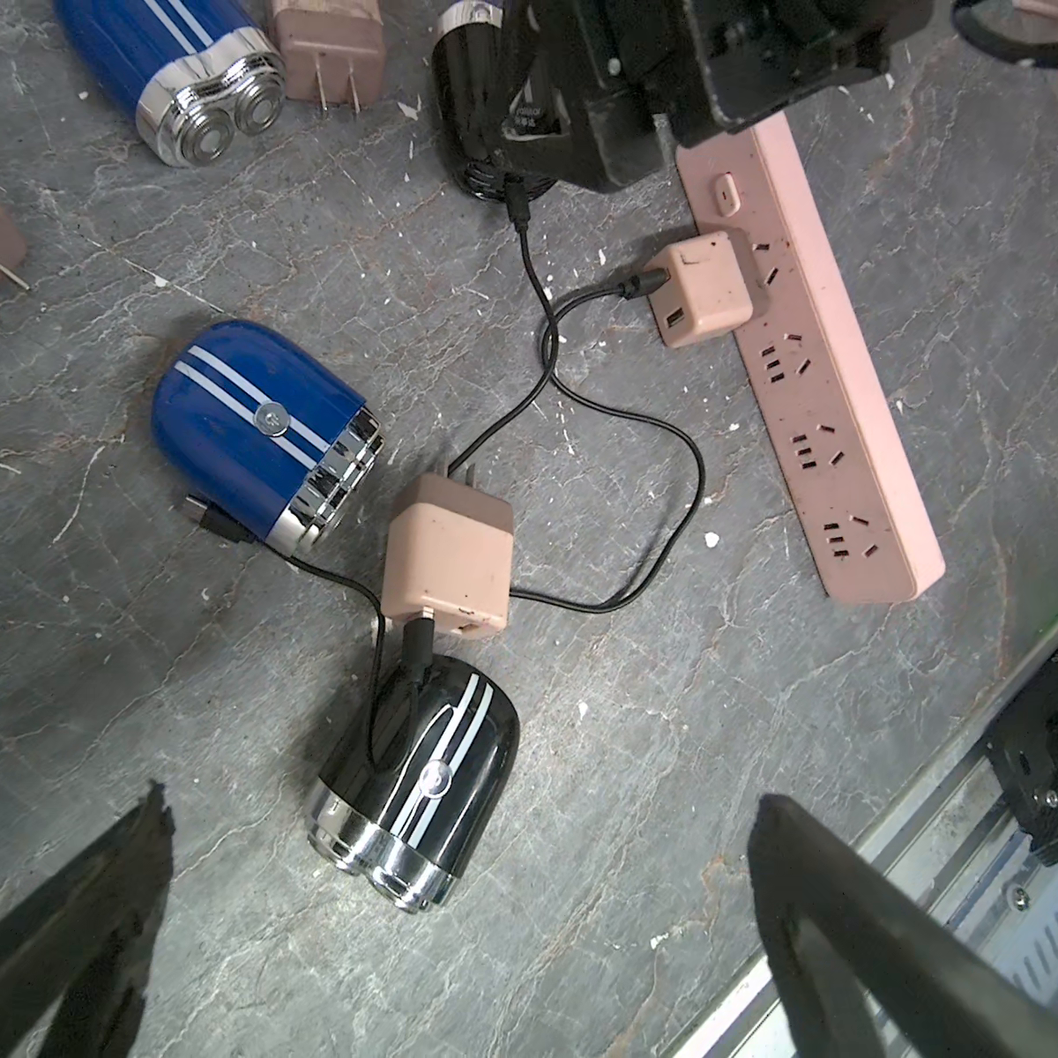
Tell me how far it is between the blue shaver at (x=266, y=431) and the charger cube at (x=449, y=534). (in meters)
Approx. 0.066 m

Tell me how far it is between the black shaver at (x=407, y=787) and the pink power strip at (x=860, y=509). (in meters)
Approx. 0.229 m

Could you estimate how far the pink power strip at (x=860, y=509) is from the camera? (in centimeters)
Approx. 26.7 cm

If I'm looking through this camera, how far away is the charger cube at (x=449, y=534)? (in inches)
Approx. 7.8 in

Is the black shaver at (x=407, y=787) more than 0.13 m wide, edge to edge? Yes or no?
No

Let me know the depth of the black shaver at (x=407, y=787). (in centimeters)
Approx. 18.2 cm

